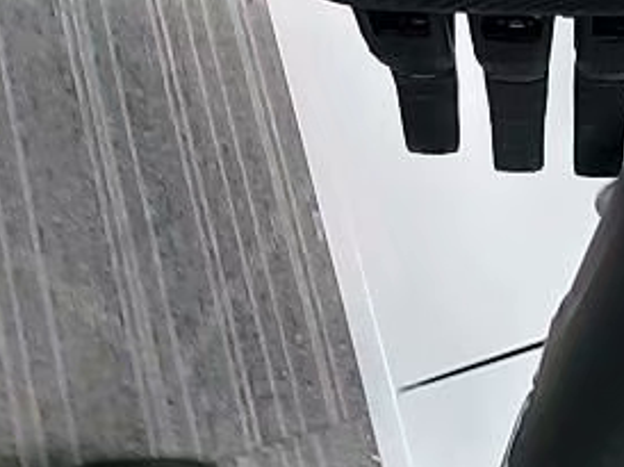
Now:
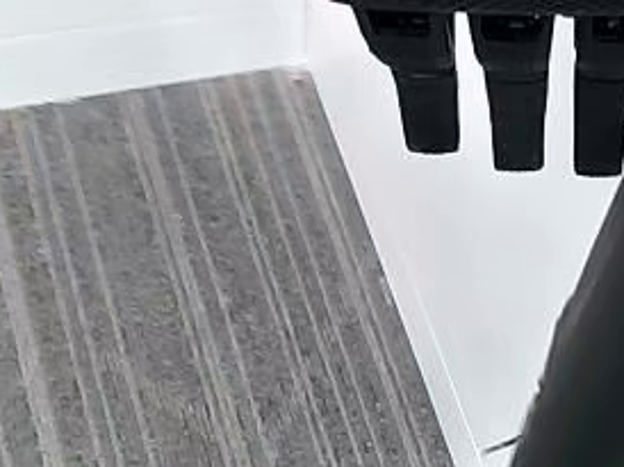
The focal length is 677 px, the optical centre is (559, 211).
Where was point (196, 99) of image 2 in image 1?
[141, 1]
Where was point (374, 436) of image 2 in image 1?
[291, 366]
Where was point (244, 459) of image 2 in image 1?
[155, 372]
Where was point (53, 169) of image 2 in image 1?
out of view
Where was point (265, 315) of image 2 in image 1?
[191, 233]
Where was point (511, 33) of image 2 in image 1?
on the gripper
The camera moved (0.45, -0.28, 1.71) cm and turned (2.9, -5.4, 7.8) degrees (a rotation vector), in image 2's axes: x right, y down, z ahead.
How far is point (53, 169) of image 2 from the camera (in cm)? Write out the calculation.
In image 1: out of view, so can't triangulate
Depth ≈ 58.5 cm
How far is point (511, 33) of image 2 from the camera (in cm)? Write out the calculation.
In image 1: it moves with the camera, so can't triangulate
Depth ≈ 11.1 cm
